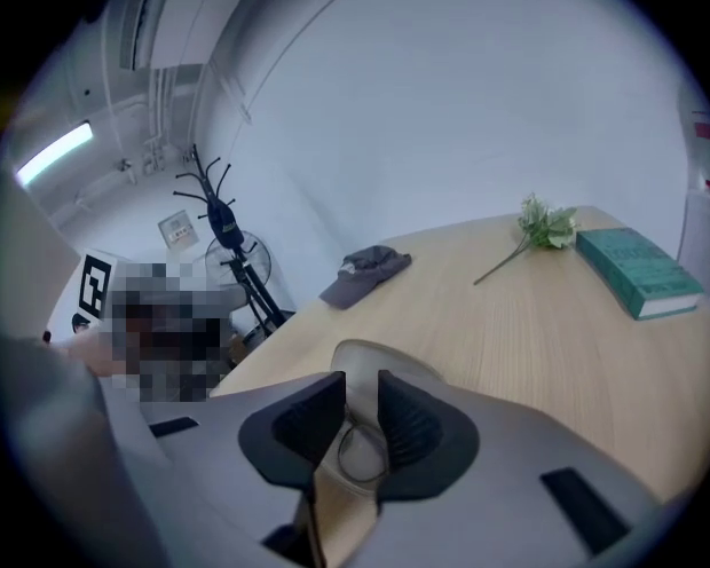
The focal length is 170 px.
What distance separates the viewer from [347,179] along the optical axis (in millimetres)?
941

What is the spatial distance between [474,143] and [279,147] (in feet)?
4.261

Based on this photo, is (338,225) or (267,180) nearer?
(338,225)

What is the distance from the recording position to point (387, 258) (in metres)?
0.552

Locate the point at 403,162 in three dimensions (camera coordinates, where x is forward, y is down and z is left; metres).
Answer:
(0.718, -0.586, -0.230)

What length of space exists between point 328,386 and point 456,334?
228mm

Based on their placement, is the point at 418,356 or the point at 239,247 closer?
the point at 418,356

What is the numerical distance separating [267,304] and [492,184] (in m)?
1.472

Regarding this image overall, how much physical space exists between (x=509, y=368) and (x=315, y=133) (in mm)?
1343

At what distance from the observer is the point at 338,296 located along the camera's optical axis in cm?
46.8

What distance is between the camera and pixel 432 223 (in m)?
0.798

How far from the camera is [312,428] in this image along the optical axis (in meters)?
0.070

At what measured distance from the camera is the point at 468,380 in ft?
0.554

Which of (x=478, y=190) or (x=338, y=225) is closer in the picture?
(x=478, y=190)

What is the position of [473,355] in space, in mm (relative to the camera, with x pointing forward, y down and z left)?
(193, 95, -157)

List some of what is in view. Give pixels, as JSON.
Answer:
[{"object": "lens", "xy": [361, 449]}, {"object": "case", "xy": [375, 363]}]

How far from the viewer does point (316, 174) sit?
1.043 m

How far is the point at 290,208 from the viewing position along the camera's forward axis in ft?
4.490
